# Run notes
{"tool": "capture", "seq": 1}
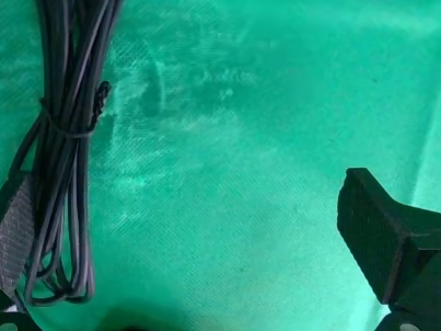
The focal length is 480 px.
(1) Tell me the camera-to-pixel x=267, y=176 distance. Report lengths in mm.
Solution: 207 mm
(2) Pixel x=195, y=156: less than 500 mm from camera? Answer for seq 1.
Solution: yes
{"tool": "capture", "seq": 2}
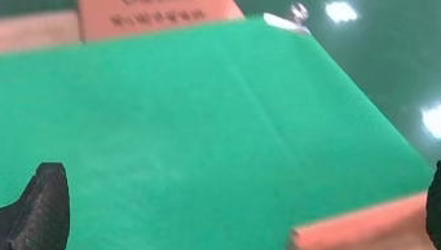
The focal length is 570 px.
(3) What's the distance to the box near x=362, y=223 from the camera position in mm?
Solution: 574 mm
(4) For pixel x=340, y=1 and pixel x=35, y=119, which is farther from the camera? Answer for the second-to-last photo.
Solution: pixel x=340, y=1
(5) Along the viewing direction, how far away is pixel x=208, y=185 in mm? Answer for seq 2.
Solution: 657 mm
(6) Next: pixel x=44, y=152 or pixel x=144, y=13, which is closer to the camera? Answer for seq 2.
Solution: pixel x=44, y=152
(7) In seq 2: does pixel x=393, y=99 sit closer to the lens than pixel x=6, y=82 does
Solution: no
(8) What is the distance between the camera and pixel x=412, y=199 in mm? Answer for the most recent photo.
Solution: 581 mm
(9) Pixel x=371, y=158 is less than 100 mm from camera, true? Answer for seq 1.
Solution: no
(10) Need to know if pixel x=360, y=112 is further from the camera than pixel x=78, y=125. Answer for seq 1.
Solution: yes
